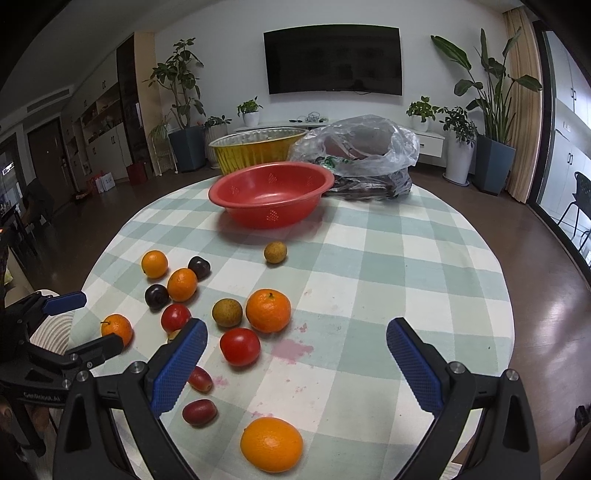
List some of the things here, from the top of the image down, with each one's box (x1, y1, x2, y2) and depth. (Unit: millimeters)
- potted plant: [146, 38, 206, 172], 2347 mm
- potted plant: [406, 96, 438, 132], 1482 mm
- potted plant: [237, 96, 263, 127], 1918 mm
- potted plant: [438, 106, 478, 186], 1418 mm
- potted plant: [148, 113, 177, 175], 2212 mm
- potted plant: [204, 115, 231, 169], 2024 mm
- clear plastic bag: [288, 115, 420, 199], 459 mm
- yellow plastic basket: [209, 127, 307, 175], 427 mm
- red plastic basin: [209, 162, 334, 229], 419 mm
- orange fruit: [141, 250, 168, 279], 246 mm
- orange fruit: [167, 268, 198, 302], 215 mm
- orange fruit: [246, 289, 291, 333], 180 mm
- red tomato: [161, 304, 191, 333], 184 mm
- red tomato: [220, 328, 261, 367], 159 mm

